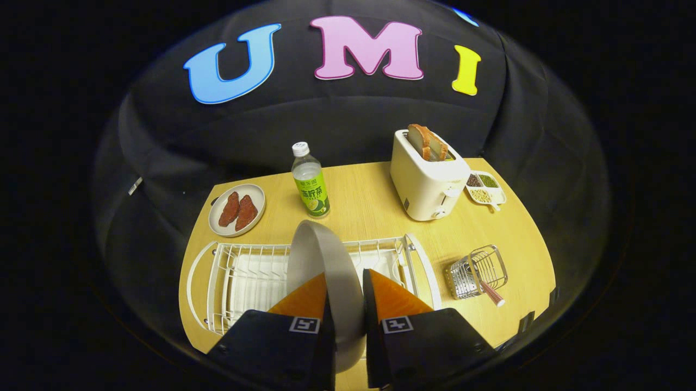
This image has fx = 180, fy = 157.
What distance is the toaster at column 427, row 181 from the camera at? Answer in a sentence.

The estimated depth of the toaster at column 427, row 181 from the camera is 31.4 centimeters.

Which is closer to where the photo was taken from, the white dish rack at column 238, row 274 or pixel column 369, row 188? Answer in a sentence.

Comparing the white dish rack at column 238, row 274 and pixel column 369, row 188, the smaller distance from the camera belongs to the white dish rack at column 238, row 274.

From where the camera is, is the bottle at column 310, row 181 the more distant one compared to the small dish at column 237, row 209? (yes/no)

no

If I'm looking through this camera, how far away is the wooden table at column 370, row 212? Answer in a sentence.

The distance between the lens and the wooden table at column 370, row 212 is 45.0 centimeters.

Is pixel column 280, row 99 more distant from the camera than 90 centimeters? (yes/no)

no

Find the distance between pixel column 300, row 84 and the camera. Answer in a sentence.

In camera coordinates, pixel column 300, row 84 has a depth of 37.0 centimeters.

